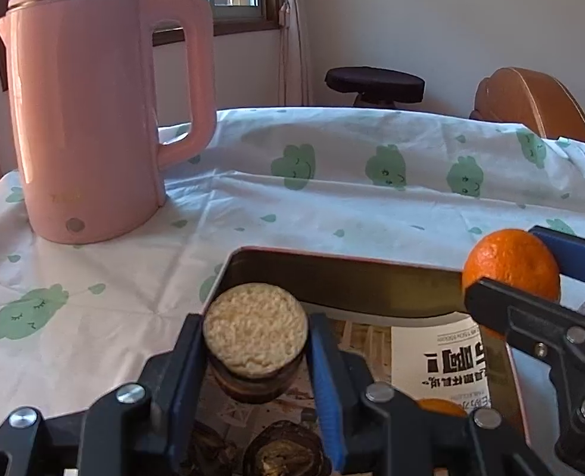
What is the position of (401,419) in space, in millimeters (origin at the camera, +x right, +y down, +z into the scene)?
(25, 40, 71)

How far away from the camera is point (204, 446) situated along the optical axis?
4.73 inches

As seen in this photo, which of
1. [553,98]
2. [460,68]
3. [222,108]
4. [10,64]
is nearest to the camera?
[10,64]

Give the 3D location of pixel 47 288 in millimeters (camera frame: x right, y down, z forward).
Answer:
(-182, 39, 227)

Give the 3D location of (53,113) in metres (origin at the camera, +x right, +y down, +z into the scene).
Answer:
(-0.181, -0.096, 0.223)

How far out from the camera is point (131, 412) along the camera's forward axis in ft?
0.22

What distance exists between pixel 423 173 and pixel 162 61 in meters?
1.25

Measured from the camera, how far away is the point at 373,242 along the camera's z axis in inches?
11.35

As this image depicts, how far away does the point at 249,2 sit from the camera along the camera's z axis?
73.92 inches

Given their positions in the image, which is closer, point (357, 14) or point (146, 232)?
point (146, 232)

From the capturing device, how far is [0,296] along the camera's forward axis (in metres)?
0.21

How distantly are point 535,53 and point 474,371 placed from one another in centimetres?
260.8

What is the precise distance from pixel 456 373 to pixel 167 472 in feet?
0.55

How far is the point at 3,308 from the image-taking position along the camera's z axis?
0.663 ft

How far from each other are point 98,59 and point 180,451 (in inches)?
10.45

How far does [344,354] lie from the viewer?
0.326 feet

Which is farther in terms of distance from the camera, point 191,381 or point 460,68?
point 460,68

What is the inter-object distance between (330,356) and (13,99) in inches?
11.66

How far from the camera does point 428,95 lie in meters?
2.26

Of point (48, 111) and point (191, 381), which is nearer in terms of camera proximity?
point (191, 381)

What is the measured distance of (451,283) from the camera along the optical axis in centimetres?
19.5

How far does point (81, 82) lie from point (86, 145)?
0.168ft

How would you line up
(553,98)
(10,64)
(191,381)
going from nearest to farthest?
(191,381), (10,64), (553,98)
